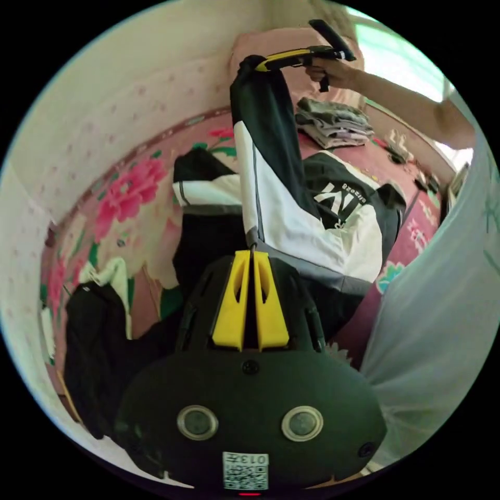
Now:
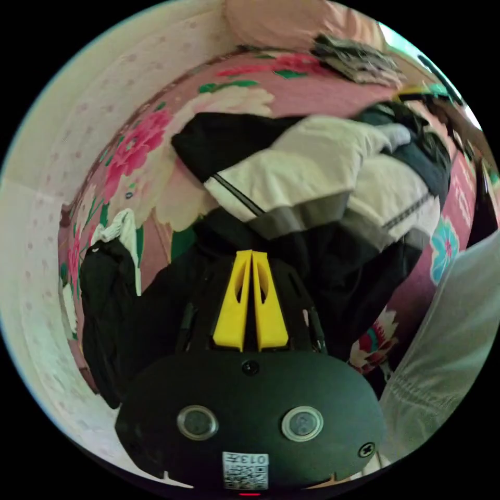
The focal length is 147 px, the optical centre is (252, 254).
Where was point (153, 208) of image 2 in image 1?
[144, 262]
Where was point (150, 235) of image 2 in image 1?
[141, 288]
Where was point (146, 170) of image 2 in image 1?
[139, 223]
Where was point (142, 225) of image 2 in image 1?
[133, 276]
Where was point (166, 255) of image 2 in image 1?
[156, 309]
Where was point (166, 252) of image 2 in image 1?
[156, 306]
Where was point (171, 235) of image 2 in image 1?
[161, 291]
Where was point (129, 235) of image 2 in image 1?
[121, 283]
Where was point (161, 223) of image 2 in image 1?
[152, 278]
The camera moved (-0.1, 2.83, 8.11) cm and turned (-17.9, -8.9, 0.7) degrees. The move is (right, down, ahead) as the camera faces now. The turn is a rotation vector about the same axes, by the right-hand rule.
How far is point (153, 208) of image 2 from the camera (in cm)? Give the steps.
Same point in image 1: (144, 262)
Lens distortion: too large to triangulate
Depth by eye ~ 32.2 cm
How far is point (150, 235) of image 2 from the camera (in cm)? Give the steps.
Same point in image 1: (141, 288)
Lens distortion: too large to triangulate
Depth by eye ~ 31.0 cm
